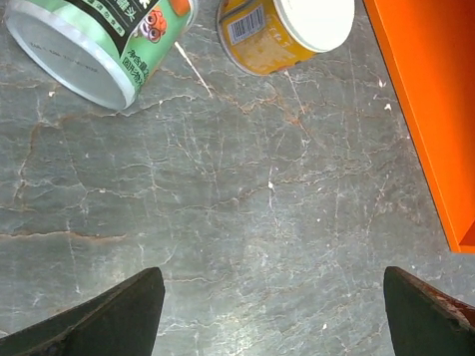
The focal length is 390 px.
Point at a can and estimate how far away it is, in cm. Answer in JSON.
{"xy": [272, 28], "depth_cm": 23.9}
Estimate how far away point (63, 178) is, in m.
0.218
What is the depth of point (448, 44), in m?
0.456
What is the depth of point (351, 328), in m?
0.376
